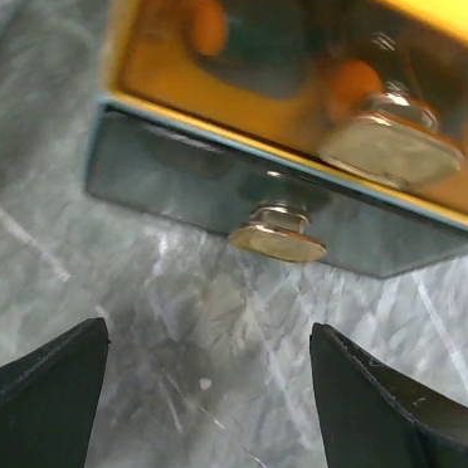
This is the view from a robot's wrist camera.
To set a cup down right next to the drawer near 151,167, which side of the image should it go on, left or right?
left

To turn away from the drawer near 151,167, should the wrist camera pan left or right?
right

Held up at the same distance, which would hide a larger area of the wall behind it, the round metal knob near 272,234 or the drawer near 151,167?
the drawer

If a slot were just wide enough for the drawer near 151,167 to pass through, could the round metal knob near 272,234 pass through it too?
yes

